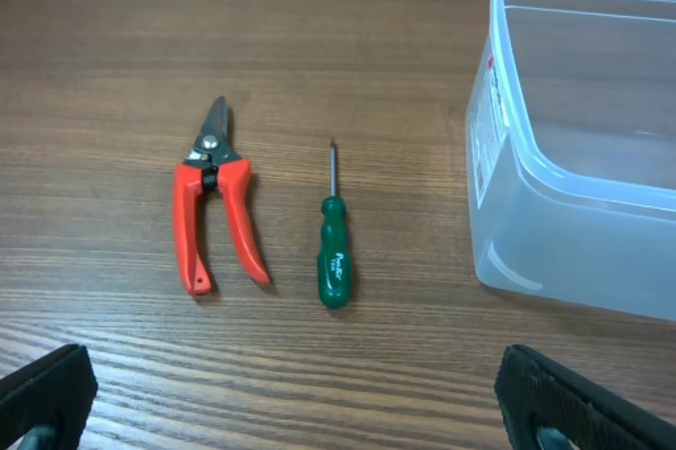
Between the red cutters at (236, 195) and the green screwdriver at (333, 244), the end effector is closest to the green screwdriver.
